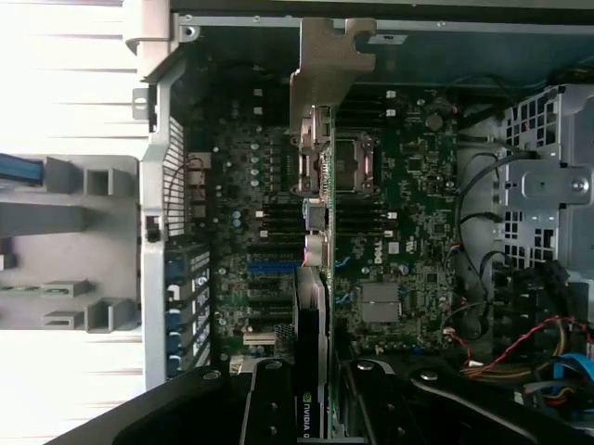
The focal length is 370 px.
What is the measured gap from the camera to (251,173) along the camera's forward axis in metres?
0.41

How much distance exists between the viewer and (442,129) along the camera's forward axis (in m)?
0.42

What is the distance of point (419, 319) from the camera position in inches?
16.87

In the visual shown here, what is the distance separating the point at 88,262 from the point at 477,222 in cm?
46.9

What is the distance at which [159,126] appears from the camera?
28.1 centimetres

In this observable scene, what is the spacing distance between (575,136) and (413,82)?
0.17 m

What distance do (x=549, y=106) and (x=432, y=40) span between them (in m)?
0.16

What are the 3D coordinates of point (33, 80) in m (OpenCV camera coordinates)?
(-0.311, -0.174, 0.428)

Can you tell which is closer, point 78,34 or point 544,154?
point 544,154

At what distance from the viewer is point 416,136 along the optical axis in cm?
42.2

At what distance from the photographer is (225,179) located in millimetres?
416

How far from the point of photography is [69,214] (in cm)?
40.4

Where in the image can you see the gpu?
(312,306)

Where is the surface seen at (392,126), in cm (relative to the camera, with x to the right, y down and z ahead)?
(11.0, -11.6, 42.0)

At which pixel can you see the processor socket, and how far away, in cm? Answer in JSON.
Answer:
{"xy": [351, 167], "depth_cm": 41.8}

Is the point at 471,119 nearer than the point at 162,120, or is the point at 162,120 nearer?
the point at 162,120

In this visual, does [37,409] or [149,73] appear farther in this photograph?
[37,409]

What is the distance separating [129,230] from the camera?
1.419ft

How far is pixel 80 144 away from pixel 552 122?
0.52 metres
